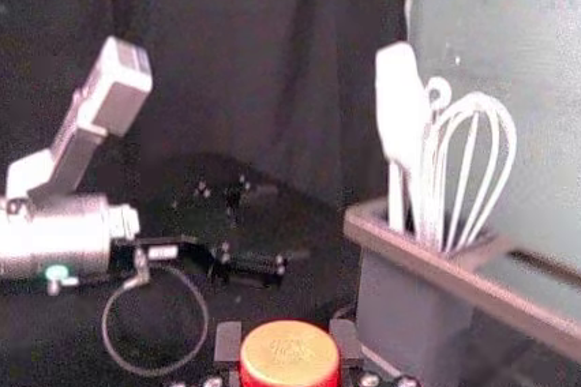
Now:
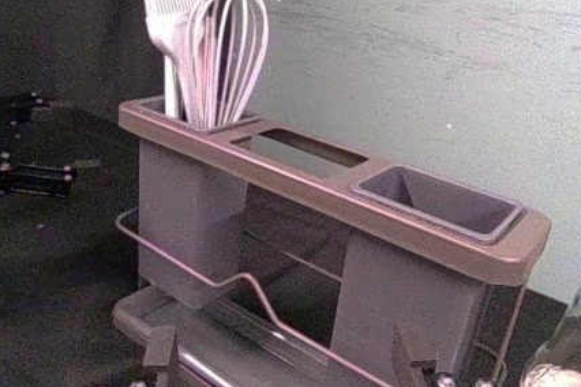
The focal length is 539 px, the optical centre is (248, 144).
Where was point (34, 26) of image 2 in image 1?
[218, 91]
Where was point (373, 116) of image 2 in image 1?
[567, 187]
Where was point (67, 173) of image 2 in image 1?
[280, 265]
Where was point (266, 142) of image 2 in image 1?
[508, 266]
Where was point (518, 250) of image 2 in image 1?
out of view
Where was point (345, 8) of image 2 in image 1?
[535, 71]
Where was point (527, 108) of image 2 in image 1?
out of view
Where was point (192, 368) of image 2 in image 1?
out of view
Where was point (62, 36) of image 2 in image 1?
[241, 99]
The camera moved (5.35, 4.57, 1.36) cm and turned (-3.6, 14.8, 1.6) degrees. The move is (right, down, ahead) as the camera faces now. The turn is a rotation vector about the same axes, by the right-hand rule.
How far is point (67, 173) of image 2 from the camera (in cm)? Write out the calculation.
In image 1: (280, 265)
Lens distortion: small
With the camera's turn undone = (280, 265) rotated by (3.6, -14.8, -1.6) degrees = (143, 233)
Disparity in x = 143 − 67 = 76 px
Pixels from centre = 143 − 248 = -105 px
Depth = (focal length × move right − pixels from centre × move ahead) / disparity = (539 × 5.35 − (-105) × 1.36) / 76 = (2883.65 − (-142.8)) / 76 = 3026.45 / 76 = 39.8 cm
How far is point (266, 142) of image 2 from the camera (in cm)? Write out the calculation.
In image 1: (508, 266)
Lens distortion: small
With the camera's turn undone = (508, 266) rotated by (3.6, -14.8, -1.6) degrees = (353, 217)
Disparity in x = 353 − 266 = 87 px
Pixels from centre = 353 − 248 = 105 px
Depth = (focal length × move right − pixels from centre × move ahead) / disparity = (539 × 5.35 − 105 × 1.36) / 87 = (2883.65 − 142.8) / 87 = 2740.85 / 87 = 31.5 cm
